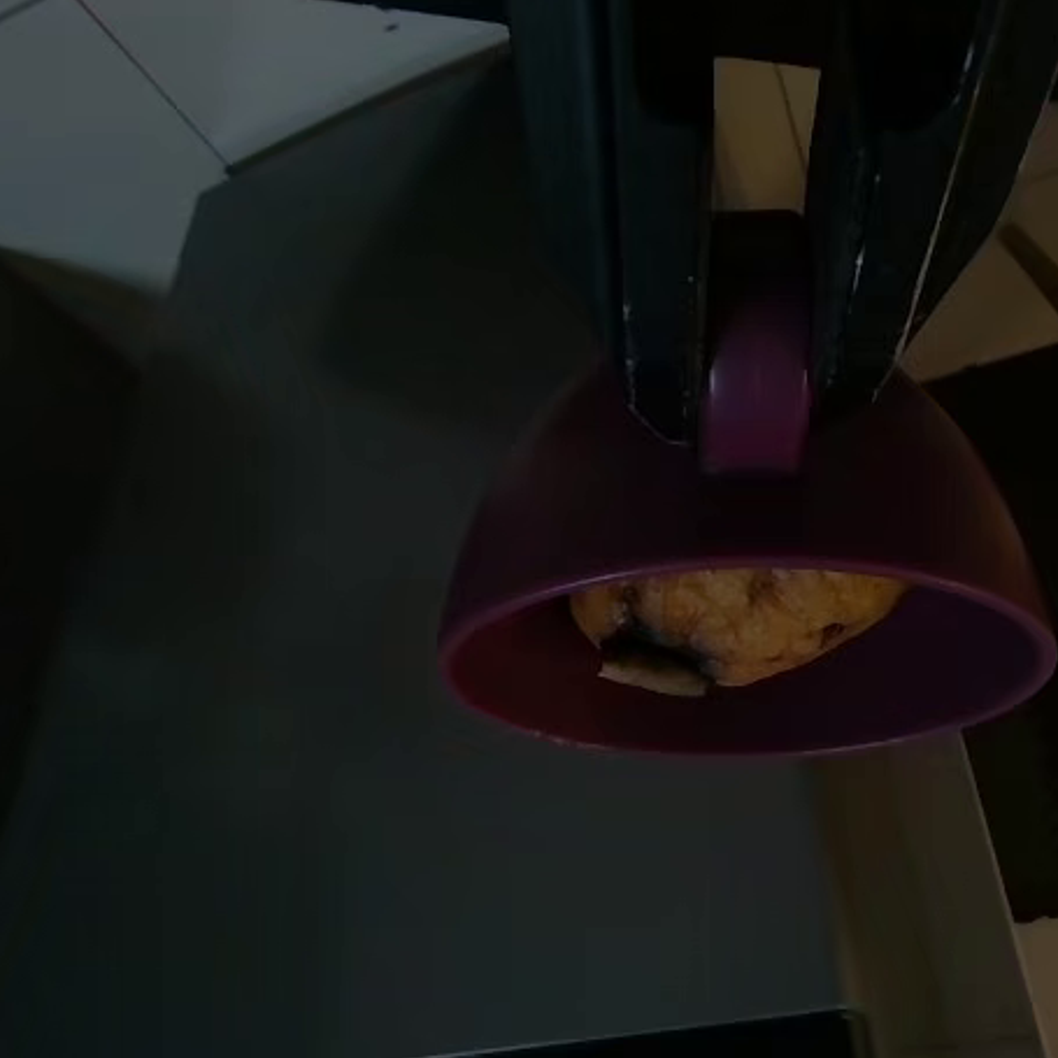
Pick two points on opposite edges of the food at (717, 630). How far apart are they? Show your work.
Real size ≈ 5.2 cm
Endpoints: (593, 643), (887, 613)
Apparent size = √((887 - 593)² + (643 - 613)²) = 296 px
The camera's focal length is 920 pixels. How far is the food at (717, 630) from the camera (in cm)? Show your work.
Distance = focal length × real size / apparent size = 920 × 5.2 / 296 = 16.2 cm
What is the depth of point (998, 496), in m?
0.133
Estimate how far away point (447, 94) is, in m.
0.884
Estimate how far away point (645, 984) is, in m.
0.421
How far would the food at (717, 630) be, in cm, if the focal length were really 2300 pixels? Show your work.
Distance = focal length × real size / apparent size = 2300 × 5.2 / 296 = 40.4 cm
